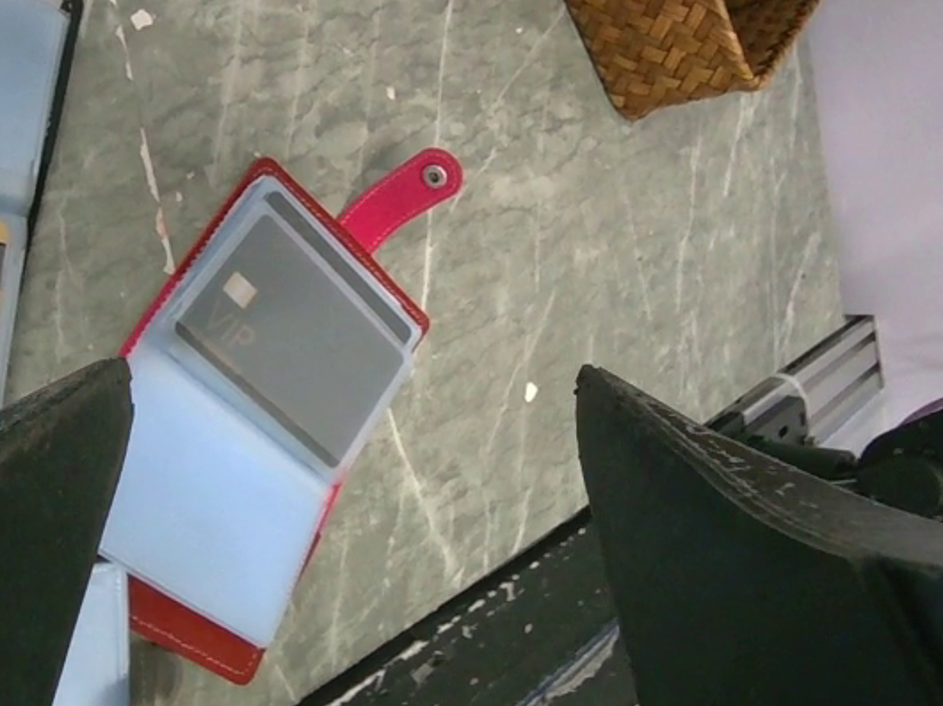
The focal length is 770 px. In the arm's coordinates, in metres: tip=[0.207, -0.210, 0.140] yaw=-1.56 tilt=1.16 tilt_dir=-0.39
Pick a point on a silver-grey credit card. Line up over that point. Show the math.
Silver-grey credit card: at (308, 347)
Going straight down, the gripper lands at: (110, 377)
Offset right in the image ≈ 0.073 m
Offset up in the image ≈ 0.011 m
Image right, in the arm's axes = (cos(yaw), sin(yaw)) = (cos(-1.56), sin(-1.56)) = (0.011, -1.000)
Image up, in the arm's axes = (-sin(yaw), cos(yaw)) = (1.000, 0.011)
Move = offset right × image right + offset up × image up = 0.073 × (0.011, -1.000) + 0.011 × (1.000, 0.011) = (0.012, -0.073) m
Target = tip + move = (0.207, -0.210) + (0.012, -0.073) = (0.219, -0.283) m
Distance to move = √(0.012² + (-0.073)²) = 0.074 m
Lined up to begin with (within 0.02 m)? 0.074 ≥ 0.02, so no
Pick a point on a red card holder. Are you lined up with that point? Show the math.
Red card holder: at (424, 182)
Going straight down, the gripper lands at: (110, 377)
Offset right in the image ≈ 0.111 m
Offset up in the image ≈ 0.076 m
Image right, in the arm's axes = (cos(yaw), sin(yaw)) = (cos(-1.56), sin(-1.56)) = (0.011, -1.000)
Image up, in the arm's axes = (-sin(yaw), cos(yaw)) = (1.000, 0.011)
Move = offset right × image right + offset up × image up = 0.111 × (0.011, -1.000) + 0.076 × (1.000, 0.011) = (0.077, -0.110) m
Target = tip + move = (0.207, -0.210) + (0.077, -0.110) = (0.284, -0.320) m
Distance to move = √(0.077² + (-0.110)²) = 0.134 m
Lined up (within 0.02 m)? 0.134 ≥ 0.02, so no
